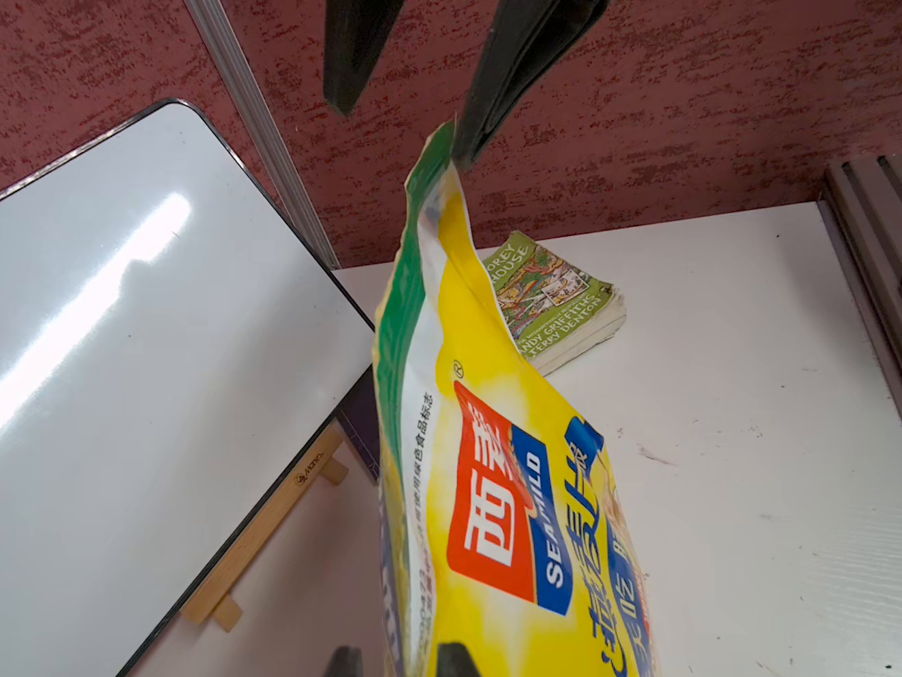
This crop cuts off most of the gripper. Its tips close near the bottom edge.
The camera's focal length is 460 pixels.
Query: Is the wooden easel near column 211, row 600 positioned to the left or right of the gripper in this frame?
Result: left
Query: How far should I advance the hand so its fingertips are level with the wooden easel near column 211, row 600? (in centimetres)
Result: 20.2
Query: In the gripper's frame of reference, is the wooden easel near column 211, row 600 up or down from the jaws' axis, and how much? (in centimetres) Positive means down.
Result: 21.2
